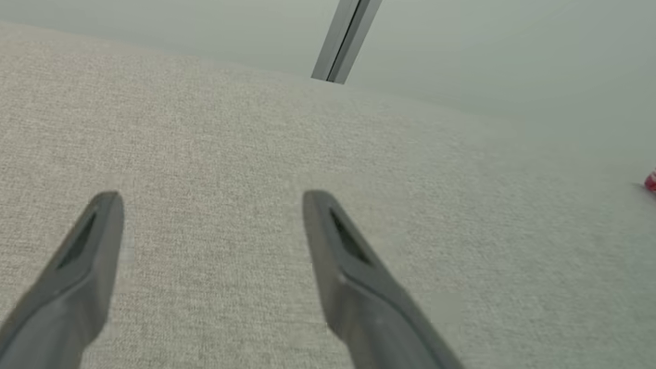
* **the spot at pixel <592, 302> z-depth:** 294 millimetres
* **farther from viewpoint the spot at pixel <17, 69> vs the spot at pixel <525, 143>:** The spot at pixel <525, 143>
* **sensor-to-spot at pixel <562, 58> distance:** 528 millimetres
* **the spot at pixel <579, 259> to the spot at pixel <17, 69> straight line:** 376 millimetres
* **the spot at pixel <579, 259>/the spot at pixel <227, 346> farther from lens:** The spot at pixel <579, 259>
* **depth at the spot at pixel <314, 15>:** 456 millimetres
